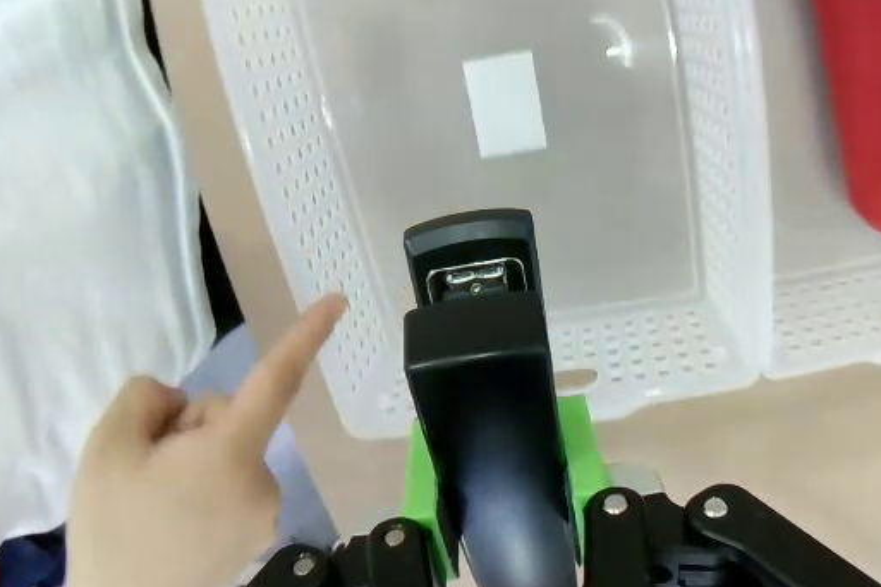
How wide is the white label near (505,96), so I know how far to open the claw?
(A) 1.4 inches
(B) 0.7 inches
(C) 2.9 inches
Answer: (A)
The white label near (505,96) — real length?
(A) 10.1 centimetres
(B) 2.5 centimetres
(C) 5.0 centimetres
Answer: (C)
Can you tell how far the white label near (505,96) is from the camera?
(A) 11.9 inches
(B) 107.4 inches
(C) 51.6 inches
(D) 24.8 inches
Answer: (A)
